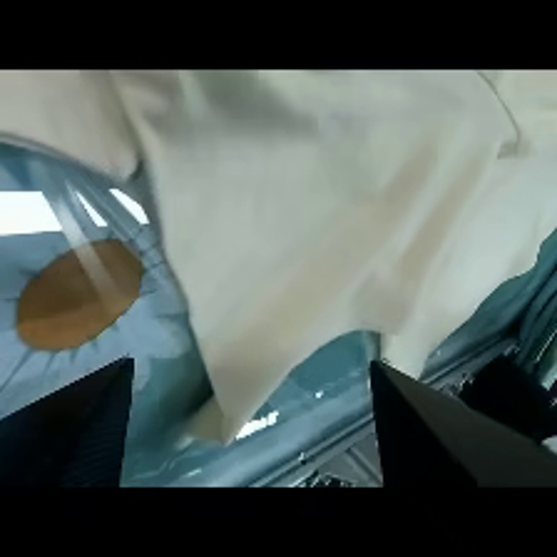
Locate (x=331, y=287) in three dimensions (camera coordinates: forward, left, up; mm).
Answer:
(287, -35, 0)

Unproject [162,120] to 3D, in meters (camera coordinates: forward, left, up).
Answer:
(0.161, 0.026, 0.045)

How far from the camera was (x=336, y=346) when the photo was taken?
339mm

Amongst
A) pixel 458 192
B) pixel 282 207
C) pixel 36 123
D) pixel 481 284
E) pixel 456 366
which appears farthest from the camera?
pixel 456 366

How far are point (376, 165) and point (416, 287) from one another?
0.118 meters

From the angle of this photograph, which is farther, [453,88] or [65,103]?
[453,88]

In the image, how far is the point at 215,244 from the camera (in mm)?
208

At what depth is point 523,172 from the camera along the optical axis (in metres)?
0.381

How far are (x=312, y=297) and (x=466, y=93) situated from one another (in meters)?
0.115

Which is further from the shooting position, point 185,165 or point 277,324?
point 277,324

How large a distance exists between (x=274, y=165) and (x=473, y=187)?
17.2cm

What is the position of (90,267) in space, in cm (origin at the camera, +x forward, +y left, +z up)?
(17.2, 4.8, 0.6)

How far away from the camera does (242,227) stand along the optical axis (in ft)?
0.701

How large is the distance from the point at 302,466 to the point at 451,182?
0.697ft

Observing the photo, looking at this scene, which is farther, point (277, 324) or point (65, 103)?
point (277, 324)

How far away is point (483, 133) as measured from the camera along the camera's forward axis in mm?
306

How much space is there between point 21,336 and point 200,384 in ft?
0.331

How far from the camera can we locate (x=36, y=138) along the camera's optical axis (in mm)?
138

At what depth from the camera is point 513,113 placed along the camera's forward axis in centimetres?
31.6

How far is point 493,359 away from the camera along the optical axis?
651mm

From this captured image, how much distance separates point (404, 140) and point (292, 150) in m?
0.072

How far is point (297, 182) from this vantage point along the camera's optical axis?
0.725ft

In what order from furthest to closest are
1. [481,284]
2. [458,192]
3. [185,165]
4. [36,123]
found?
[481,284] → [458,192] → [185,165] → [36,123]
